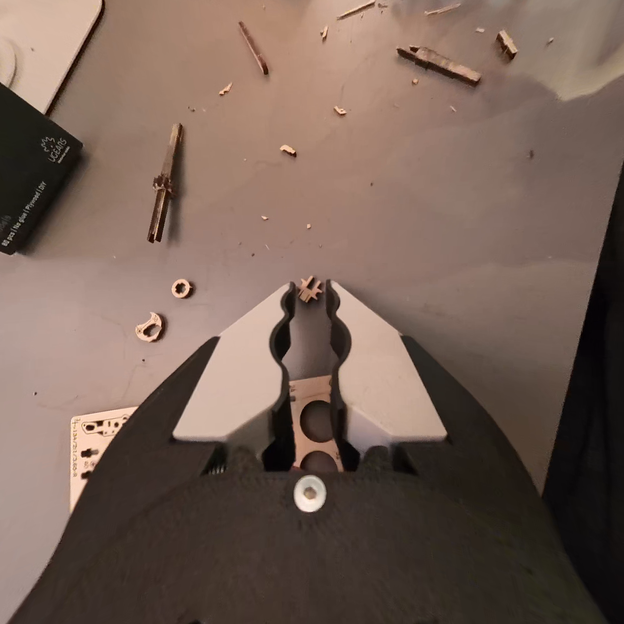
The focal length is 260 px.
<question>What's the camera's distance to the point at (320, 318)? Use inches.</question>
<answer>6.0 in</answer>
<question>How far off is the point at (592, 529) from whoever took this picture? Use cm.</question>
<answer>12.6 cm</answer>
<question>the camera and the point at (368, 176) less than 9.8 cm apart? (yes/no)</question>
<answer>no</answer>
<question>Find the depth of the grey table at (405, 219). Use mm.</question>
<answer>155 mm</answer>
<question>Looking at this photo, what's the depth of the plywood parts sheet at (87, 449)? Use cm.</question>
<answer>15.7 cm</answer>
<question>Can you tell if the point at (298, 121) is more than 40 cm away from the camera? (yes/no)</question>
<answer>no</answer>
